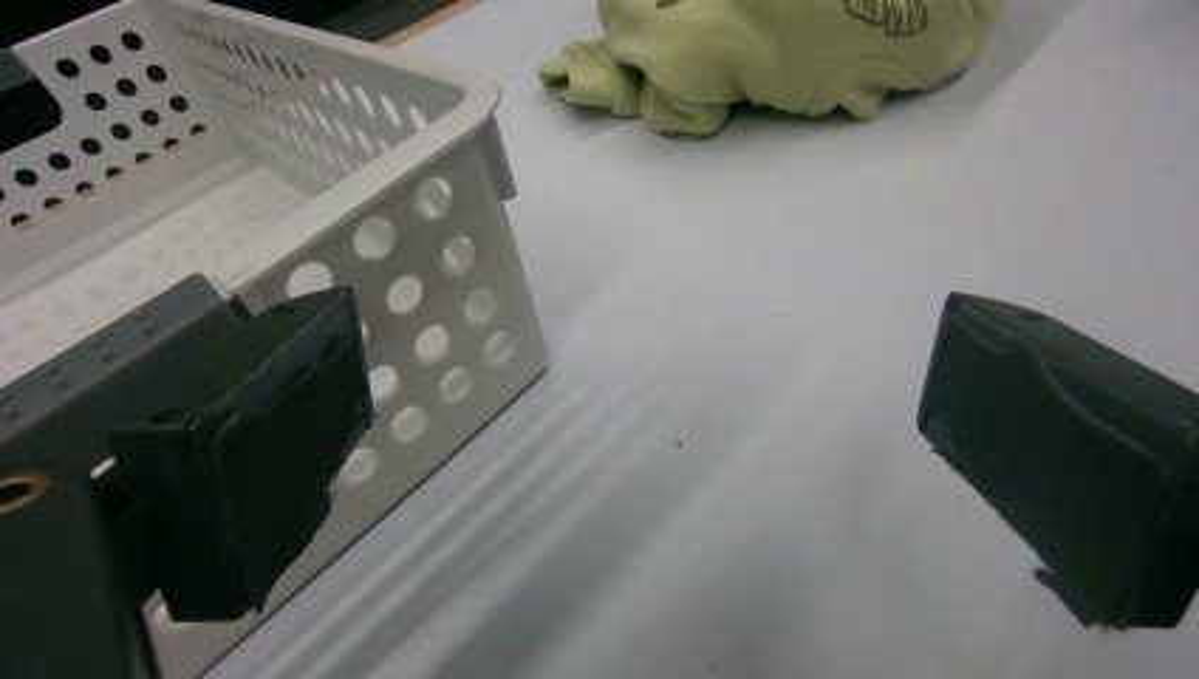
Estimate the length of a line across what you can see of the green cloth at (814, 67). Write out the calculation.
True size ≈ 18.2 cm
Edge pixels: (541, 67), (962, 67)
Size in pixels = 962 − 541 = 421 px
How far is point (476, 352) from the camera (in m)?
0.153
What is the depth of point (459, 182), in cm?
12.6
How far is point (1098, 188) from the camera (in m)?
0.185
